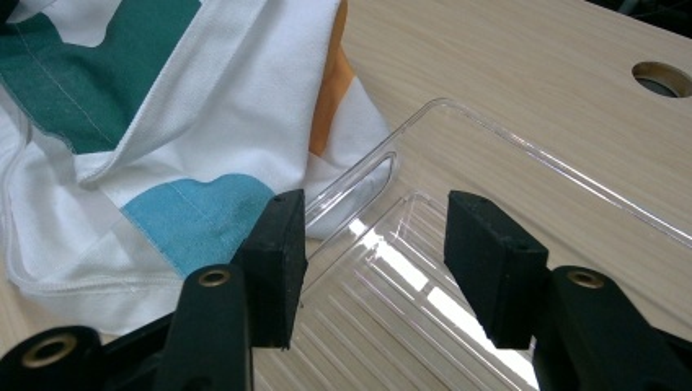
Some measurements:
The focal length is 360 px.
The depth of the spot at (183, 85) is 169 mm.
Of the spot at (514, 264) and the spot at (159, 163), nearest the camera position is the spot at (514, 264).
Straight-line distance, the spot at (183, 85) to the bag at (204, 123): 25 mm.
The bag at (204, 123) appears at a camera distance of 190 mm.
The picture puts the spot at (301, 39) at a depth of 180 mm.
